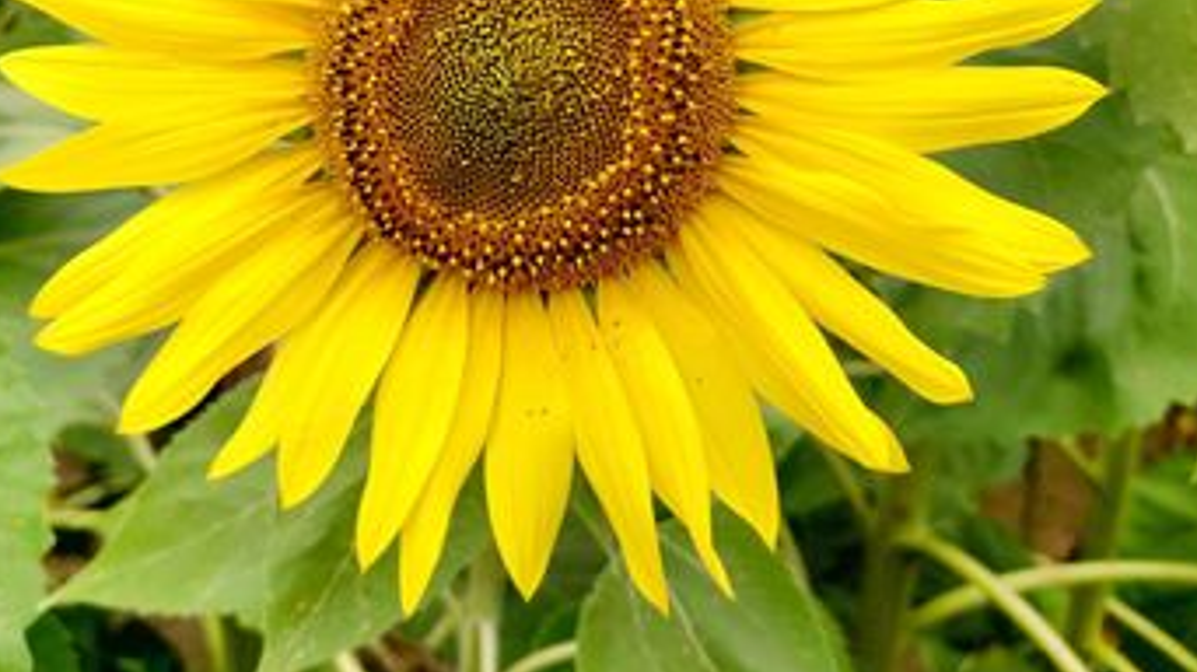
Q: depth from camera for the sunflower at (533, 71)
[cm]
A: 56.9cm
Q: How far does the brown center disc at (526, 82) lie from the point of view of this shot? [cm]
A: 56.7cm
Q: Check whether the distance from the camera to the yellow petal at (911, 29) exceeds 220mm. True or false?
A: True
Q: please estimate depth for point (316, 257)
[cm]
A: 57.0cm
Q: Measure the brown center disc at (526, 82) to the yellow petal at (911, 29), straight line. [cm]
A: 8.0cm
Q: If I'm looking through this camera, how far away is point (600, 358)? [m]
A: 0.558m
